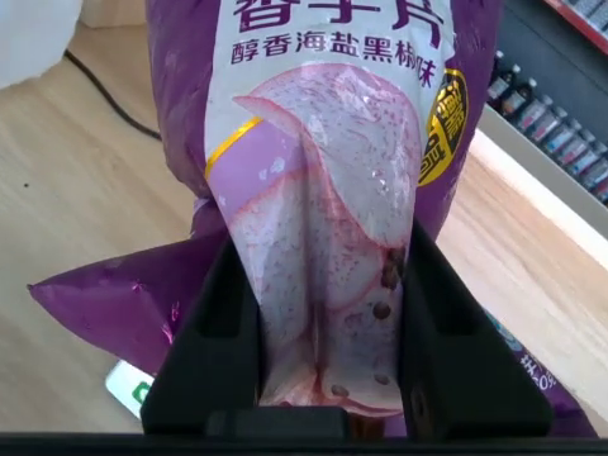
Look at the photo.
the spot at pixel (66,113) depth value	34.7 centimetres
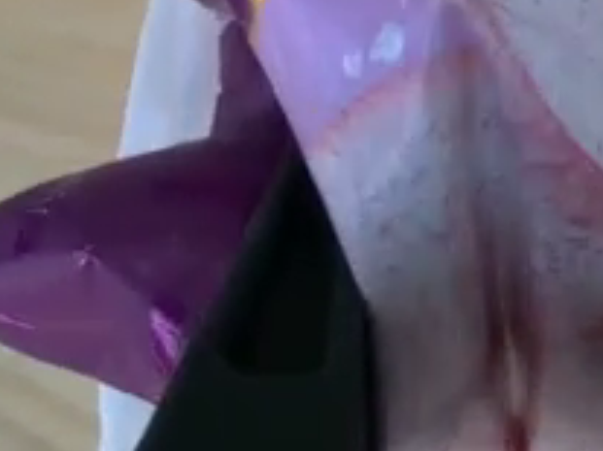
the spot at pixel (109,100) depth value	41.4 centimetres
